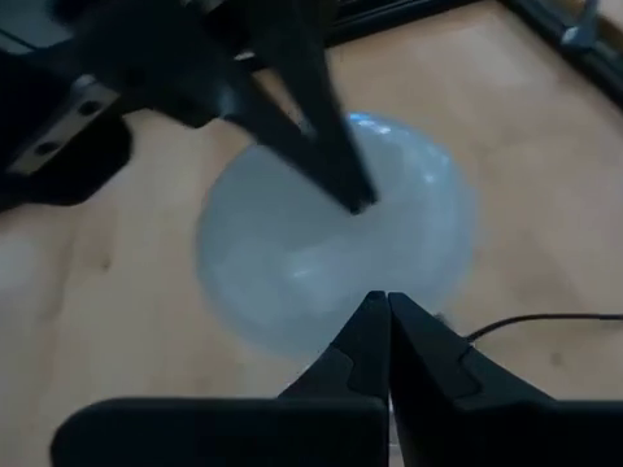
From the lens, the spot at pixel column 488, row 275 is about 28.6 centimeters away.
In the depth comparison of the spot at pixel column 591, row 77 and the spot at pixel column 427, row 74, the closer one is the spot at pixel column 591, row 77.
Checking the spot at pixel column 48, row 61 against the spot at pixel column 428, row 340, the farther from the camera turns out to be the spot at pixel column 48, row 61.
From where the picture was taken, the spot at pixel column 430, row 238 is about 12.5 centimeters away.
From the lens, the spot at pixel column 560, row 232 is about 29.1 centimeters away.
